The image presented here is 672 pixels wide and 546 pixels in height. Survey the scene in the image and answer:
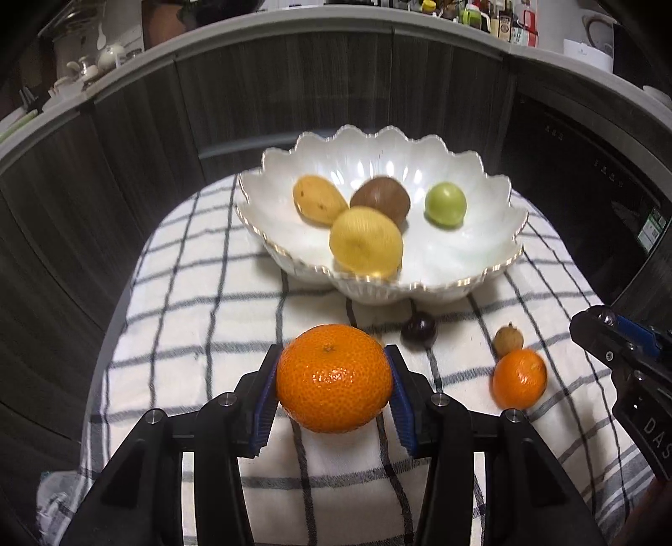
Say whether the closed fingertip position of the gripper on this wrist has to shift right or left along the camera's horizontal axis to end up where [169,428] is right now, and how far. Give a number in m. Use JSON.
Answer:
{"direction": "left", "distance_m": 0.051}

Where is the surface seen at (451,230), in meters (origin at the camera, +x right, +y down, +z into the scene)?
(0.133, -0.062, 0.263)

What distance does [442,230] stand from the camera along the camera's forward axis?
0.265 metres

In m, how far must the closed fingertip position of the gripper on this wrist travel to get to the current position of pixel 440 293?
0.078

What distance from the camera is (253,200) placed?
23.1cm

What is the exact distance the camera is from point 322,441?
146mm

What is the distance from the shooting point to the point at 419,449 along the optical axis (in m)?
0.060

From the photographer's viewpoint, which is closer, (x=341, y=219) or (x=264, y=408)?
(x=264, y=408)

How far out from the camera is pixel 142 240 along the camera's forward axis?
0.872 metres

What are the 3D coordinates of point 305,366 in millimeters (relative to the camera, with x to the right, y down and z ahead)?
(-10, 29, 90)

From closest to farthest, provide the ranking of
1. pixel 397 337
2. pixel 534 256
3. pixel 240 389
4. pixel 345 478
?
pixel 240 389 < pixel 345 478 < pixel 397 337 < pixel 534 256

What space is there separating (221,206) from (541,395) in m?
0.409

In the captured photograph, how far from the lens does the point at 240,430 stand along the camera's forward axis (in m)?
0.063

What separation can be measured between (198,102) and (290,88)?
27.2 centimetres

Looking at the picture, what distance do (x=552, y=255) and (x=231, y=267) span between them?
39.4 cm

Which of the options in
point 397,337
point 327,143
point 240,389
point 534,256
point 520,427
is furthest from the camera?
point 327,143

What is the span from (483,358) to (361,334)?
0.455 ft

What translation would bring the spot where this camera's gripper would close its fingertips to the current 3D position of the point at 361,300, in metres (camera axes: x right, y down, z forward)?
(0.020, -0.024, 0.048)

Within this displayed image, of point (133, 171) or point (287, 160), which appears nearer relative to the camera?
point (287, 160)

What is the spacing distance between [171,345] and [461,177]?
0.369 meters

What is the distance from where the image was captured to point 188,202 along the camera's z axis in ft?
1.120

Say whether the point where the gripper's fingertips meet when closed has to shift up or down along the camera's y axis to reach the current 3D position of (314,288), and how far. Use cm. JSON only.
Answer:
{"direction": "up", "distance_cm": 3.2}

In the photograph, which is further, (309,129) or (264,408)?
(309,129)

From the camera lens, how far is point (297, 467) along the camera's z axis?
0.135 metres

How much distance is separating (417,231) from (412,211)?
35 mm

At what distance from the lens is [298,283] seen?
0.762 feet

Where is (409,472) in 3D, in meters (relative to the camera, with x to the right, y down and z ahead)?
(0.049, 0.120, 0.129)
